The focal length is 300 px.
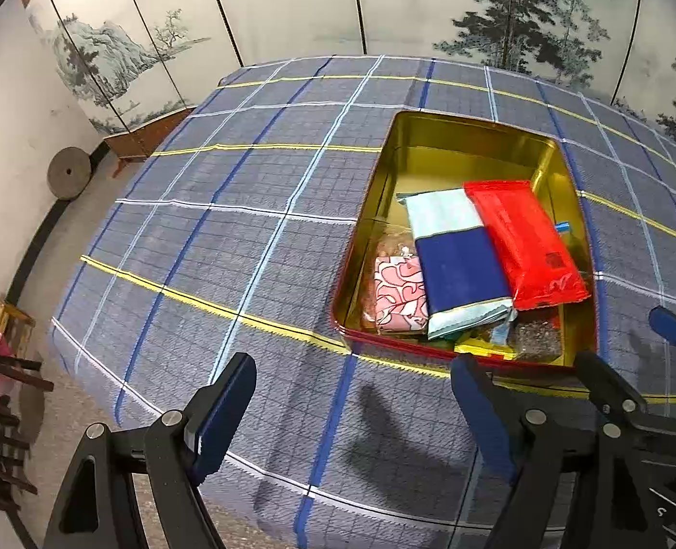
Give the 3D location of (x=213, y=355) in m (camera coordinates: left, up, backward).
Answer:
(0.104, -0.067, -0.227)

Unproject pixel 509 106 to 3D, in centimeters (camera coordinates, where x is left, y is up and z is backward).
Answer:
(-25.2, 25.2, -33.6)

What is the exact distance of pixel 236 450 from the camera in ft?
0.60

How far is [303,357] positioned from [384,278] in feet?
0.28

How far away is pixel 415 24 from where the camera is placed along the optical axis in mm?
698

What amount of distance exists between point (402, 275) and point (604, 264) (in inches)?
8.45

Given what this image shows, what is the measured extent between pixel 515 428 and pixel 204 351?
23.3 centimetres

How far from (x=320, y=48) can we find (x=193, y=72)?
63.3 cm

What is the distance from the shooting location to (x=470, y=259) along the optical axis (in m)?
0.17

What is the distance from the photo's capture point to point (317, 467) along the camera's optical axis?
0.17 m

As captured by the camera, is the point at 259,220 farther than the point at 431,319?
Yes

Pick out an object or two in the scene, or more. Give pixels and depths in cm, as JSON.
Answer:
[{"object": "gold tin", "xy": [471, 162], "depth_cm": 28.2}, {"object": "red packet", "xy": [524, 244], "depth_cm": 16.2}, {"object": "pink patterned packet", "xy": [398, 295], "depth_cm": 17.5}, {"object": "blue-and-white packet", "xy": [456, 263], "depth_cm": 17.6}, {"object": "checked tablecloth", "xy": [239, 249], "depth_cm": 27.6}]

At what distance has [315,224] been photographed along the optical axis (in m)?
0.28

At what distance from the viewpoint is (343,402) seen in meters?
0.19

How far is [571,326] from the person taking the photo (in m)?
0.17

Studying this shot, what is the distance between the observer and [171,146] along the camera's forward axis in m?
0.42

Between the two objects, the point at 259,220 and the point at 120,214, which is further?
the point at 120,214

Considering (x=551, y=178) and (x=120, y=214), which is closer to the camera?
(x=551, y=178)
